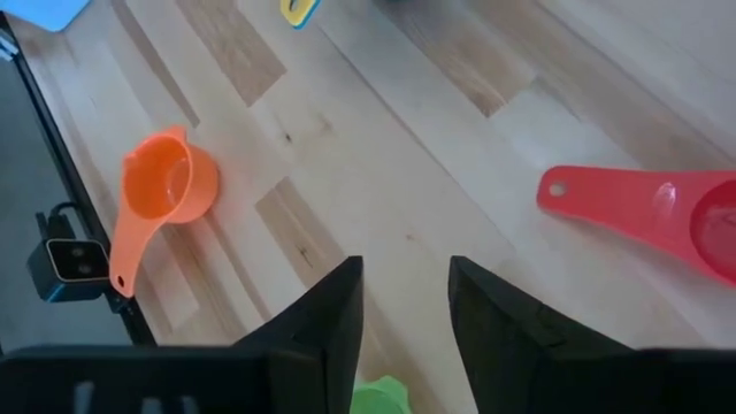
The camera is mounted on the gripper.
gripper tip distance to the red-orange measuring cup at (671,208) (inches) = 6.6
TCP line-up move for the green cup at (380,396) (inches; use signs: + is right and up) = (-0.2, -5.3)
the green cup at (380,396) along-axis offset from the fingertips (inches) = 3.1
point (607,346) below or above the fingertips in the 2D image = below
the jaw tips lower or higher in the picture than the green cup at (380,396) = higher
